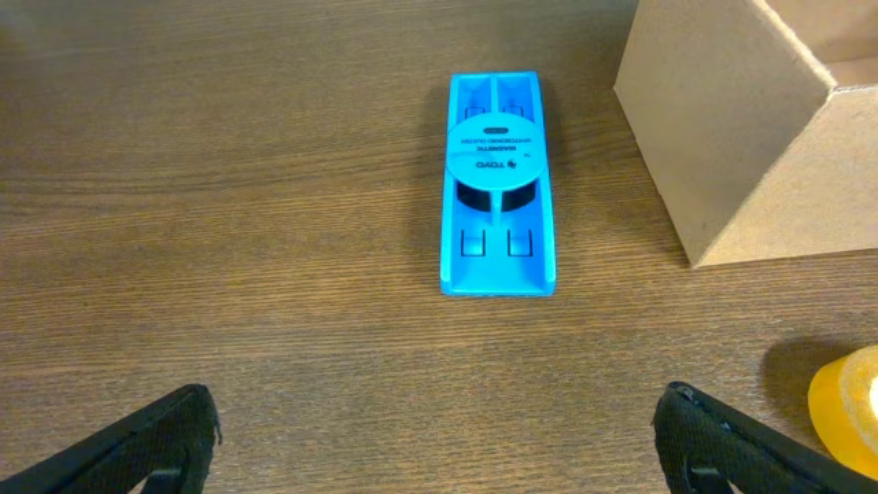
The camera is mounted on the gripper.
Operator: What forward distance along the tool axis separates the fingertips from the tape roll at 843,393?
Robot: 5.1 cm ahead.
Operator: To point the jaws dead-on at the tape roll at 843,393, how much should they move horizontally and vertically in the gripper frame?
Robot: The sideways and vertical offset from the gripper's axis to the tape roll at 843,393 is 14.8 cm to the right and 4.6 cm down.
